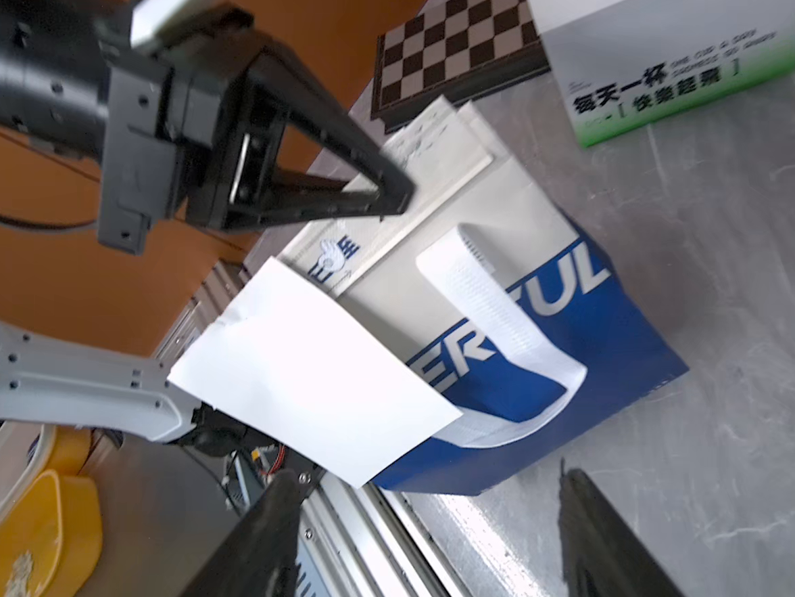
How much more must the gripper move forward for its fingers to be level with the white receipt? Approx. 12.5 cm
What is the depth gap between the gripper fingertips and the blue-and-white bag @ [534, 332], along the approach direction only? Approx. 13.0 cm
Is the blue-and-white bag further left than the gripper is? No
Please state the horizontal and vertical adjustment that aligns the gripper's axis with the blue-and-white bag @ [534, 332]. Right: 5.2 cm; down: 6.0 cm
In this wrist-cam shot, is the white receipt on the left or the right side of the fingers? Left
